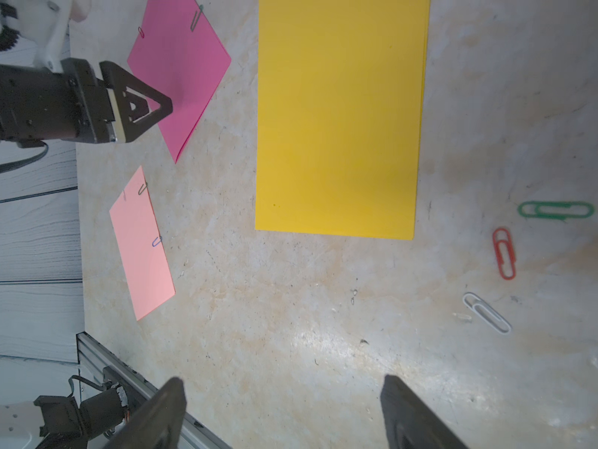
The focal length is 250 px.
Along where the gripper points, the separation between its tips and the yellow sheet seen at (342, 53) is 168mm.
For the TCP to aim directly at the yellow sheet, the required in-plane correction is 42mm to the right and 120mm up.
Relative to the gripper, the red paperclip seen at (497, 240) is on the right.
